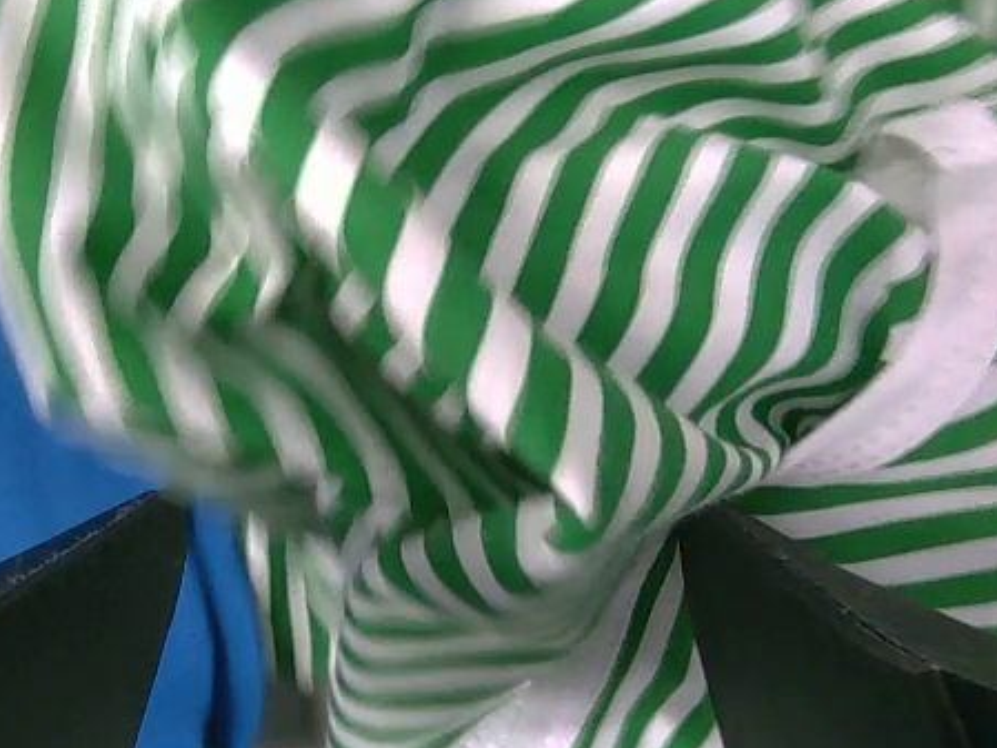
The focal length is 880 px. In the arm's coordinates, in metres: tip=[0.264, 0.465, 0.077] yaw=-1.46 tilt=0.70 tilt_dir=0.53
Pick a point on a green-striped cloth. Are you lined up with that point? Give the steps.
Green-striped cloth: pixel (716, 240)
Spot straight below the gripper: (427, 516)
Gap right in the picture: about 0.045 m
Gap up in the picture: about 0.047 m
Picture right, in the arm's axes = (cos(yaw), sin(yaw)) = (cos(-1.46), sin(-1.46)) = (0.111, -0.994)
Picture up, in the arm's axes = (-sin(yaw), cos(yaw)) = (0.994, 0.111)
Move = gap right * picture right + gap up * picture up = 0.045 * (0.111, -0.994) + 0.047 * (0.994, 0.111) = (0.052, -0.040) m
Target = tip + move = (0.264, 0.465) + (0.052, -0.040) = (0.316, 0.425) m
Length of the move = sqrt(0.052^2 + (-0.040)^2) = 0.066 m
Lined up (within 0.02 m)? 0.066 >= 0.02, so no
